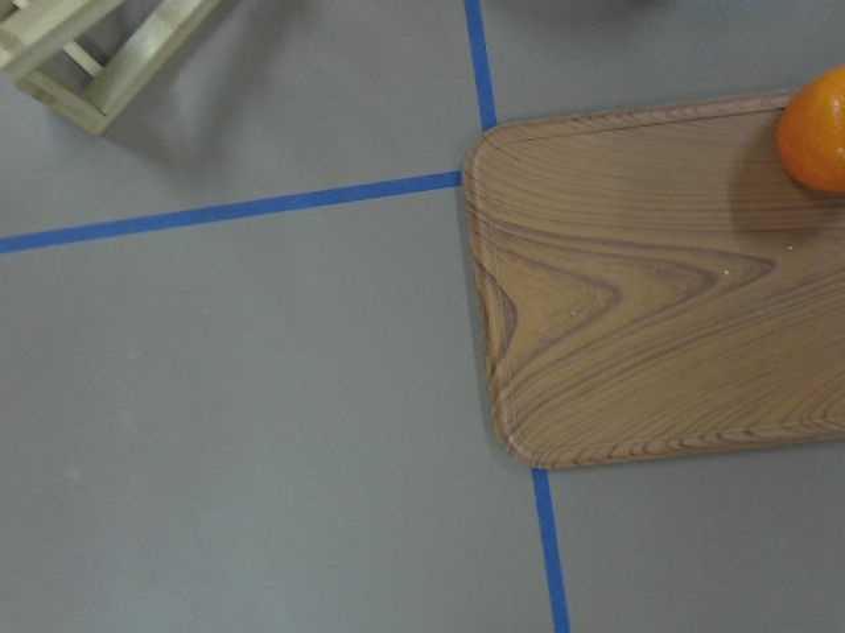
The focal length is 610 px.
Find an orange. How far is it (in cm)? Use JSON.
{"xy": [816, 128], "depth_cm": 33.7}
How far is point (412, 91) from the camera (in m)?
0.396
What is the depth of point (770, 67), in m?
0.388
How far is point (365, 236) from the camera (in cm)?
39.7
